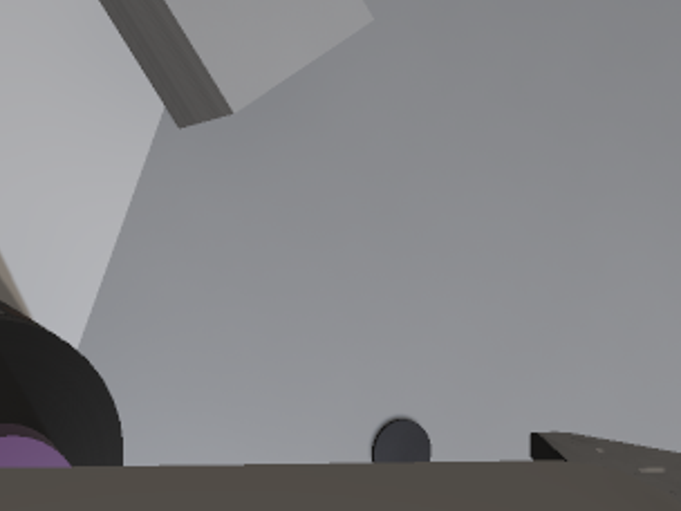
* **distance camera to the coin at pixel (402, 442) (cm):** 39.1
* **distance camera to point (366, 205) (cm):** 38.4
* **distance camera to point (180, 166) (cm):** 35.1
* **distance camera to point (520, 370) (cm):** 41.6
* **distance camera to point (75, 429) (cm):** 22.5
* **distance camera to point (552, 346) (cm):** 42.2
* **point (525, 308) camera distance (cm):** 41.6
